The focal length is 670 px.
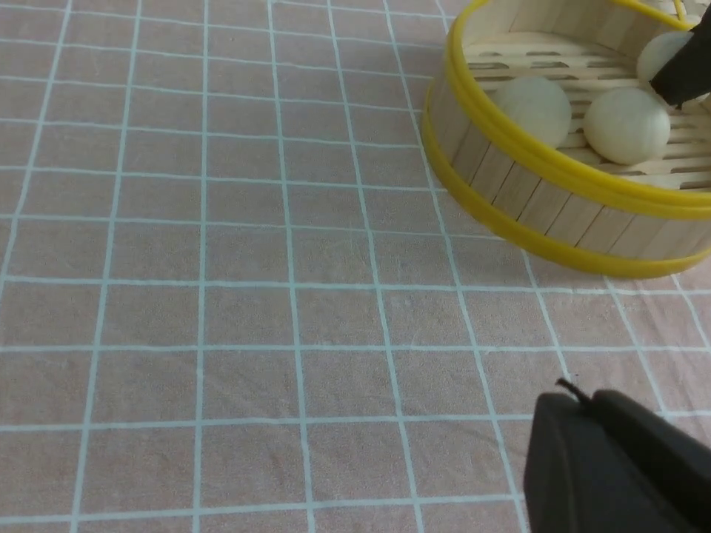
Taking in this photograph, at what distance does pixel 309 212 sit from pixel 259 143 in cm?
6.5

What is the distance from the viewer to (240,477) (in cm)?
28.9

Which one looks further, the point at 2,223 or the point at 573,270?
the point at 573,270

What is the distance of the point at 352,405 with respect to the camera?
0.324m

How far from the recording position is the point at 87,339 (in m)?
0.314

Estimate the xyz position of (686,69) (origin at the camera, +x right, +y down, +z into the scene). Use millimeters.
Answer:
(196, -118, 411)

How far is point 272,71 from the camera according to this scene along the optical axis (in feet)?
1.581

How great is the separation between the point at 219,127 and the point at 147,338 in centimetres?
16.7

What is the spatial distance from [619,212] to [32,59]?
0.377 metres

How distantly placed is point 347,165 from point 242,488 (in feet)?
0.735

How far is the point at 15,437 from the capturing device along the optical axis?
0.277 meters

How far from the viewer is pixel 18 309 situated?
0.316m

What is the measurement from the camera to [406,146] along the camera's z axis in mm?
461

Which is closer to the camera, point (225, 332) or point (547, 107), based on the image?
point (225, 332)

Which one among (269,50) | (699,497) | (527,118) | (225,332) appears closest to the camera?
(699,497)

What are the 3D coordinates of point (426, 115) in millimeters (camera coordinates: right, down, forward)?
(49, -104, 462)

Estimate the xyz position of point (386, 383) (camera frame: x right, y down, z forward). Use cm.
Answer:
(1.6, 5.9, 33.7)

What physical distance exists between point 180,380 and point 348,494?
0.094m

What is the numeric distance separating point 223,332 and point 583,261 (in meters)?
0.222

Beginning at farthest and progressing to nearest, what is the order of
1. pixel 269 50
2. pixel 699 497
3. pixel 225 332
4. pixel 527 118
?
1. pixel 269 50
2. pixel 527 118
3. pixel 225 332
4. pixel 699 497

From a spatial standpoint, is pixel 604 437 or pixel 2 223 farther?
pixel 2 223

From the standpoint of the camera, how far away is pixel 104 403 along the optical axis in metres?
0.295

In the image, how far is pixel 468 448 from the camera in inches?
12.73
